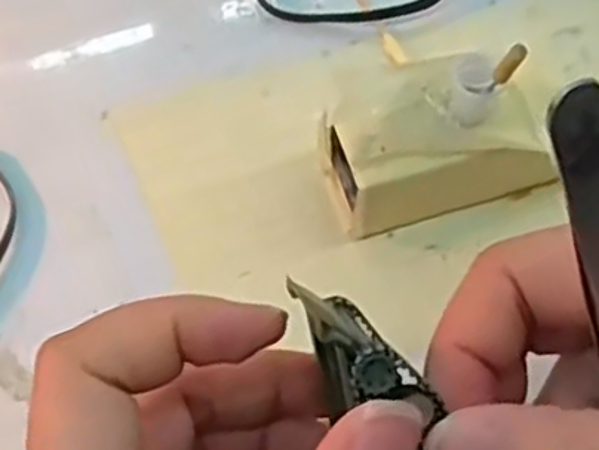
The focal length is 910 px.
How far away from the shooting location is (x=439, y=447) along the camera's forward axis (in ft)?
0.553

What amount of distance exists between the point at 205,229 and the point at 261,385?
88mm

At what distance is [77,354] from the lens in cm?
17.2

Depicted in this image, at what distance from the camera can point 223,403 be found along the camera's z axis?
204 mm

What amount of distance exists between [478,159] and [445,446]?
109mm

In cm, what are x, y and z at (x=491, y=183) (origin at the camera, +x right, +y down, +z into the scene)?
(5.5, -1.2, 25.8)

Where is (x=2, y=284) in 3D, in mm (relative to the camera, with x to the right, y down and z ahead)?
(-88, 18, 275)

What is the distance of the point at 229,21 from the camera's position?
31.9 centimetres

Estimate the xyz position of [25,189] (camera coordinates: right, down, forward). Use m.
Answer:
(-0.085, -0.011, 0.289)

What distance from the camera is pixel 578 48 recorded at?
0.273 metres

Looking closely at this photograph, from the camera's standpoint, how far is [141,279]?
275 mm

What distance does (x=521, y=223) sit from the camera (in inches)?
11.40

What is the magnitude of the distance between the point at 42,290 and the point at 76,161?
44mm

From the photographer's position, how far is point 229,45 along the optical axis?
1.035 feet

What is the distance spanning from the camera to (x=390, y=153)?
0.254 m

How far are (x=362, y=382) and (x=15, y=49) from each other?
0.648ft
